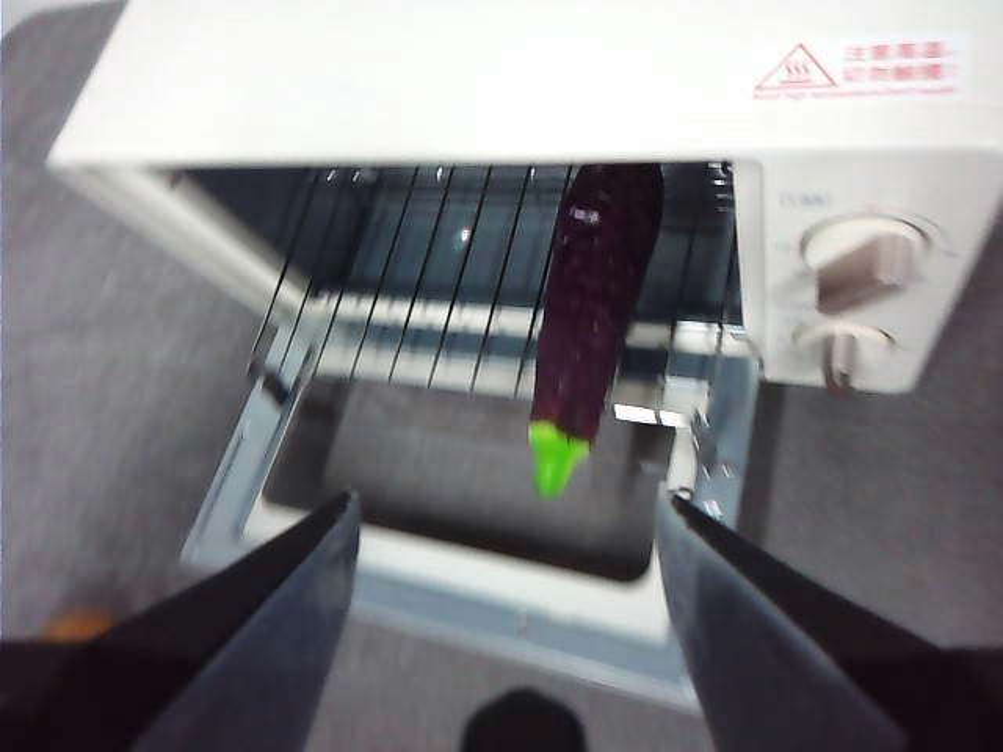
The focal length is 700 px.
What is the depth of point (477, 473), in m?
0.411
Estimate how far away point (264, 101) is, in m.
0.271
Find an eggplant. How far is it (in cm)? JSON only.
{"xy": [611, 207], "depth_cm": 30.6}
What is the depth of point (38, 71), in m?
0.737
